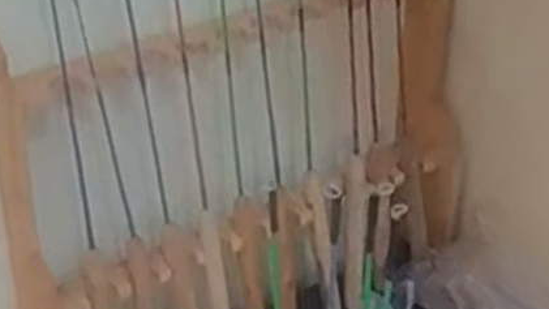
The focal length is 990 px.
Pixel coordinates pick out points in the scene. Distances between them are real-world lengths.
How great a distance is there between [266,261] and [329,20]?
0.791ft

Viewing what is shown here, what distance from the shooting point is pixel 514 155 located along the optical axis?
1.01m

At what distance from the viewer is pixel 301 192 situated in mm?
978

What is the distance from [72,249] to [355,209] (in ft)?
1.00

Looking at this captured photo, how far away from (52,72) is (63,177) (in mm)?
93

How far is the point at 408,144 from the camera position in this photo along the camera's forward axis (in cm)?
104.4

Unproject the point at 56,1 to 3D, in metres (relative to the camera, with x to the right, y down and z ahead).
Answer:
(-0.169, -0.119, 0.766)

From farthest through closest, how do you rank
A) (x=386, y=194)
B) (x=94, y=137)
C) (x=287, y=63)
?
(x=386, y=194)
(x=287, y=63)
(x=94, y=137)

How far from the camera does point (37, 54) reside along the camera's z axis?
0.78 meters

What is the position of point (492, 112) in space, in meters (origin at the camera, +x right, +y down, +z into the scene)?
(0.222, -0.042, 1.023)

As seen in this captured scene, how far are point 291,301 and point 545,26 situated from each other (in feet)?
1.19

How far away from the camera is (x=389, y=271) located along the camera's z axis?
1042mm

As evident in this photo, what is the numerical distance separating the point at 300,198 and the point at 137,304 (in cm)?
19.5

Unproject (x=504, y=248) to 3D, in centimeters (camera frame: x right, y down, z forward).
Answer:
(23.2, 9.5, 101.0)

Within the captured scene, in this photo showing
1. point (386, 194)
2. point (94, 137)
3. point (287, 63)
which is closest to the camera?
point (94, 137)

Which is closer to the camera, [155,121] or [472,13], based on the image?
[155,121]

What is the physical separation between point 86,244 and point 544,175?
450mm

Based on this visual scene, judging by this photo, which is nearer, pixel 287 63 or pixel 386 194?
pixel 287 63

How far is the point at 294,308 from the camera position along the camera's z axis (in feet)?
3.27

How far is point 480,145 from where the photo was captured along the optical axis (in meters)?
1.04

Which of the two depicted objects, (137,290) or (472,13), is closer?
(137,290)

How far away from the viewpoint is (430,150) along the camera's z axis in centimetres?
104.5

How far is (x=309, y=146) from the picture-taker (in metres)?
0.97
